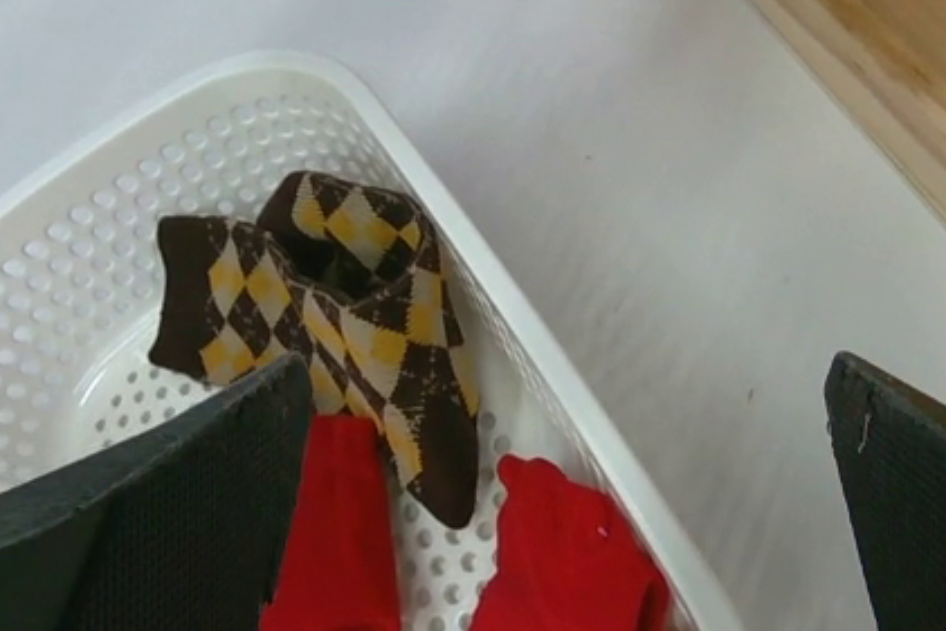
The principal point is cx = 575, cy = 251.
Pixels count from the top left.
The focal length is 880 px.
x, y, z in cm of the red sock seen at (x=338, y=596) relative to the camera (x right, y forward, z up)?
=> (-7.8, 28.8, -11.4)
